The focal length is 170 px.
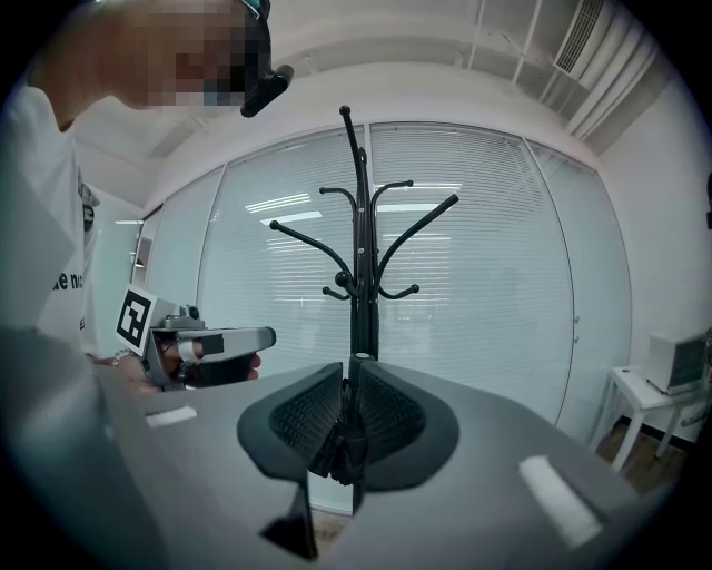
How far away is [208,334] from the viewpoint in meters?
0.142

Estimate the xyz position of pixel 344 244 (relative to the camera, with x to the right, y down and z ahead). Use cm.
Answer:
(-5.4, -18.5, 83.3)

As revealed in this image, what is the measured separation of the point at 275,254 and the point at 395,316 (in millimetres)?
734

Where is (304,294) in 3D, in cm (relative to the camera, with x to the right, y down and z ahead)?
(-26.0, 6.8, 83.8)

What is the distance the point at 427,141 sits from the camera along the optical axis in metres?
0.849

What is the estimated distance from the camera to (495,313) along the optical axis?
65.2cm

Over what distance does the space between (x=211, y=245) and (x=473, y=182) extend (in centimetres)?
182.7

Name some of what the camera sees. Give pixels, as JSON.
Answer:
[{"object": "coat rack", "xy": [359, 257]}]

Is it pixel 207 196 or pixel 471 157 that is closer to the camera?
pixel 471 157

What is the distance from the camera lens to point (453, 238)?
735mm

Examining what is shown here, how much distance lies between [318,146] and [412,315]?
1.259 metres

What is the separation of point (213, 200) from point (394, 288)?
1.640m

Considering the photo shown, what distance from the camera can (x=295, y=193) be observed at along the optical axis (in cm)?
95.6

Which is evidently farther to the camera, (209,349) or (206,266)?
(206,266)

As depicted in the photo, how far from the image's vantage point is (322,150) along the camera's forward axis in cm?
98.2

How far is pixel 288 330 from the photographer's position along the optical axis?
827mm

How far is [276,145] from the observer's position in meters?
1.084

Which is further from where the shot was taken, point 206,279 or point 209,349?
point 206,279
